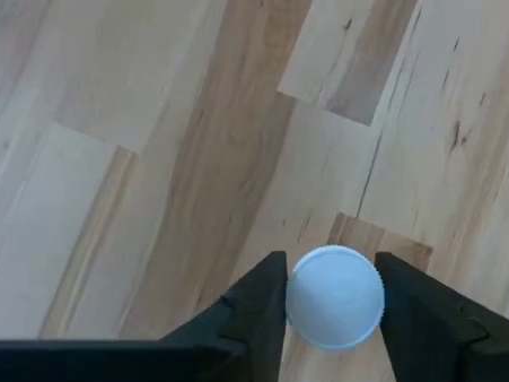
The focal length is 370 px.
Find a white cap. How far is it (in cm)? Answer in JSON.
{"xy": [335, 289], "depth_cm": 9.4}
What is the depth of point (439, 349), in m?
0.066
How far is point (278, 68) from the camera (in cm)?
16.2
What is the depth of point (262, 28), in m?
0.164
